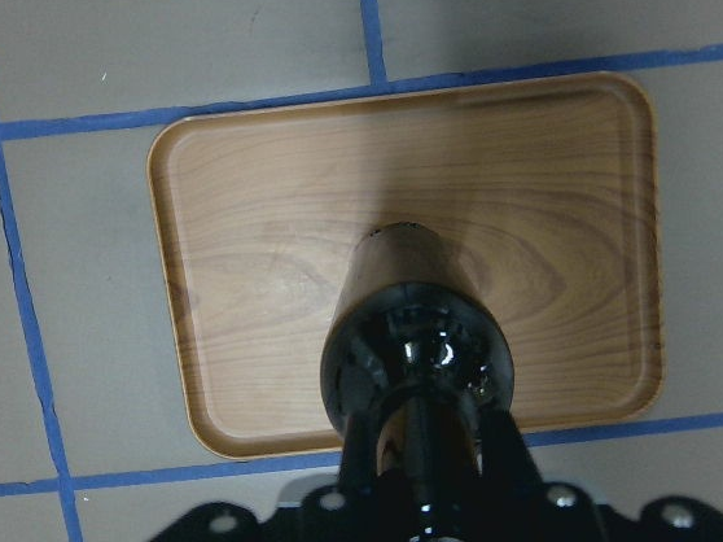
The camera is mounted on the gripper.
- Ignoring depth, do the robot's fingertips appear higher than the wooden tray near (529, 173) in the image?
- no
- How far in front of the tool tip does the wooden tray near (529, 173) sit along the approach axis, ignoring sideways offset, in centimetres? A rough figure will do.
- roughly 22cm
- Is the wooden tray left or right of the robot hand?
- right
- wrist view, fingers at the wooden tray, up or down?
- up
